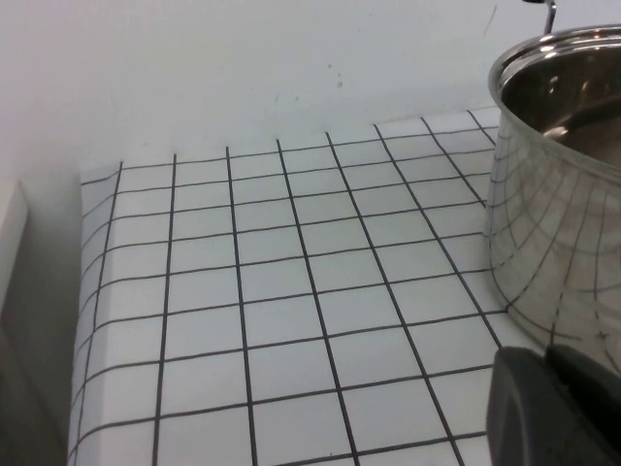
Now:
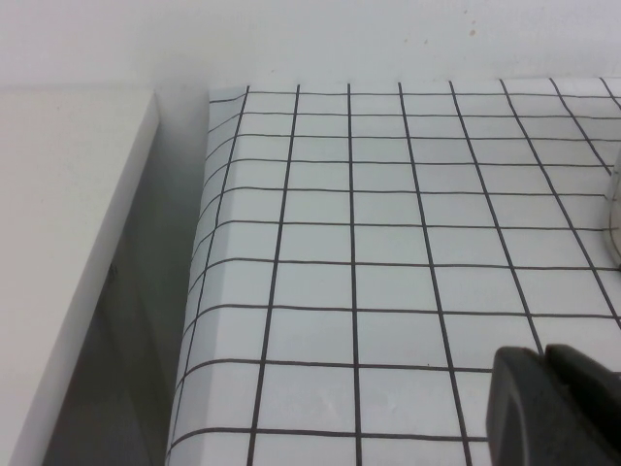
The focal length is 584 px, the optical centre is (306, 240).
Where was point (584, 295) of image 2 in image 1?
[477, 344]
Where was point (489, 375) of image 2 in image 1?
[394, 452]
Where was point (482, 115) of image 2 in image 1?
[361, 163]
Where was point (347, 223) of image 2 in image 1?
[236, 303]
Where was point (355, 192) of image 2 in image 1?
[242, 266]
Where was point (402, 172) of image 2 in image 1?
[288, 236]
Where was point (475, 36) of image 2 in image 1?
[343, 87]
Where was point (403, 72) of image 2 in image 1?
[279, 129]
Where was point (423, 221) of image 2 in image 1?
[314, 288]
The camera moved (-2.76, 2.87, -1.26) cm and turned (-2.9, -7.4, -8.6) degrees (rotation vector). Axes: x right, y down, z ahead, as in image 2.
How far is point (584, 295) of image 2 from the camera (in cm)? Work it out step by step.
Match in image 1: (477, 344)
Lens distortion: small
With the camera's turn undone = (477, 344) rotated by (2.9, 7.4, 8.6) degrees = (544, 349)
Shift in y = 349 - 295 = 54 px
Pixels from centre = 349 - 240 = 109 px
Depth = (focal length * move down - pixels from centre * move ahead) / shift = (584 * 2.87 - 109 * (-1.26)) / 54 = (1676.08 - (-137.34)) / 54 = 1813.42 / 54 = 33.6 cm
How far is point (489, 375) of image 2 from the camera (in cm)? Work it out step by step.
Match in image 1: (394, 452)
Lens distortion: small
With the camera's turn undone = (394, 452) rotated by (2.9, 7.4, 8.6) degrees = (439, 440)
Shift in y = 440 - 375 = 65 px
Pixels from centre = 440 - 240 = 200 px
Depth = (focal length * move down - pixels from centre * move ahead) / shift = (584 * 2.87 - 200 * (-1.26)) / 65 = (1676.08 - (-252)) / 65 = 1928.08 / 65 = 29.7 cm
